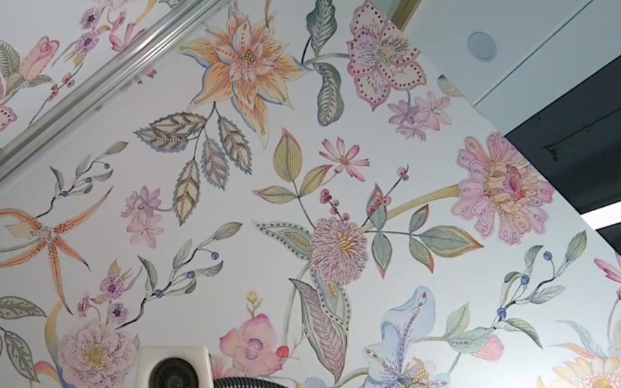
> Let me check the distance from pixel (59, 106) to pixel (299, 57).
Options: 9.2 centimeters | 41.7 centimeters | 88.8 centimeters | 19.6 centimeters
41.7 centimeters
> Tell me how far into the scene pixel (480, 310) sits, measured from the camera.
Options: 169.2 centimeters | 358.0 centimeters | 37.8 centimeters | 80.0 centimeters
80.0 centimeters
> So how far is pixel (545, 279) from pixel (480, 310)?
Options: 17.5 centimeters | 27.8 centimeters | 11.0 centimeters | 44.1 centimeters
11.0 centimeters
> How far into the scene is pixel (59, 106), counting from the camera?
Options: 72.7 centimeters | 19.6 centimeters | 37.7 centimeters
72.7 centimeters
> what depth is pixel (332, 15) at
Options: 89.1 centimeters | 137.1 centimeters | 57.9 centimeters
89.1 centimeters
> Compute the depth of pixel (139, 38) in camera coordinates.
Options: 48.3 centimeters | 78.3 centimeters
78.3 centimeters
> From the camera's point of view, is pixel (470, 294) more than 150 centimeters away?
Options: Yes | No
No
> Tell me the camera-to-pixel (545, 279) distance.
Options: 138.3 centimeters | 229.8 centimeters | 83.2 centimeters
83.2 centimeters
